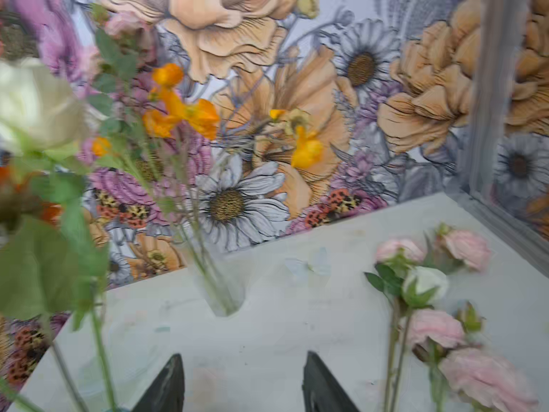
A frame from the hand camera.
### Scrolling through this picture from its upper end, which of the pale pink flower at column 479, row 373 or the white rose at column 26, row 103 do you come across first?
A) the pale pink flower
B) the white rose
B

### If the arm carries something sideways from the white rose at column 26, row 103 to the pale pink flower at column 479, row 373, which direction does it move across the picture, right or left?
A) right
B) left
A

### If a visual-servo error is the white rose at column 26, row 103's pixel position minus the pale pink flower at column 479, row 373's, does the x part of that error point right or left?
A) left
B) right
A

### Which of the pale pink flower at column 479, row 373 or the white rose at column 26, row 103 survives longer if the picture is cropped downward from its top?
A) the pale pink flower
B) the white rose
A

